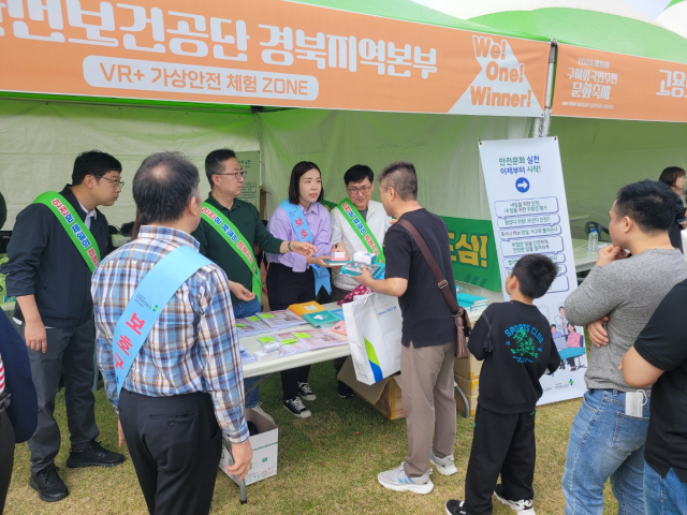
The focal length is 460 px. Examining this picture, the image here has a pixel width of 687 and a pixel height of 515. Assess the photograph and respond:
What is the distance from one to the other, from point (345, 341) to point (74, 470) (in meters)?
1.63

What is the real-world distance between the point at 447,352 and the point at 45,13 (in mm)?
2116

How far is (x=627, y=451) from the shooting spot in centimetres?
150

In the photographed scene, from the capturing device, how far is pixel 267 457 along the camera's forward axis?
2.41 metres

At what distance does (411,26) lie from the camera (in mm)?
2334

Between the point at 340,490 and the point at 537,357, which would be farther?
the point at 340,490

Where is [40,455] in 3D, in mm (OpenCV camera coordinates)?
(-1502, 981, 2277)

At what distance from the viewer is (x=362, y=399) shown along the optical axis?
11.0 feet

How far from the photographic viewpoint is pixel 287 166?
16.8 feet

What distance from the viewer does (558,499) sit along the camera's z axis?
7.58 feet

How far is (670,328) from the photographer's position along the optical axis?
108 centimetres

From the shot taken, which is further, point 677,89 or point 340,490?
point 677,89

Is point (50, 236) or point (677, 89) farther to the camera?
point (677, 89)

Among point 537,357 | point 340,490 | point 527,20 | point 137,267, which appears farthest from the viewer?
point 527,20

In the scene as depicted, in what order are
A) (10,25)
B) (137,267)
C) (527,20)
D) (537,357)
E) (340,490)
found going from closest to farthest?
(137,267)
(10,25)
(537,357)
(340,490)
(527,20)

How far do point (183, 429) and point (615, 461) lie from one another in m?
1.38

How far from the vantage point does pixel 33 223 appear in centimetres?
211

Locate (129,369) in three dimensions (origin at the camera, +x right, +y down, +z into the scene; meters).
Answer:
(-0.60, 0.31, 1.28)

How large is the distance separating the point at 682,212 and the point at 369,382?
148cm

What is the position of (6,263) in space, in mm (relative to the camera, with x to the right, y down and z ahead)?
(-1549, 27, 2117)

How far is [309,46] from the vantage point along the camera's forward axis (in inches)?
82.0

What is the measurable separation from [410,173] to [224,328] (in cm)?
120

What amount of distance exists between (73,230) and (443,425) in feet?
6.87
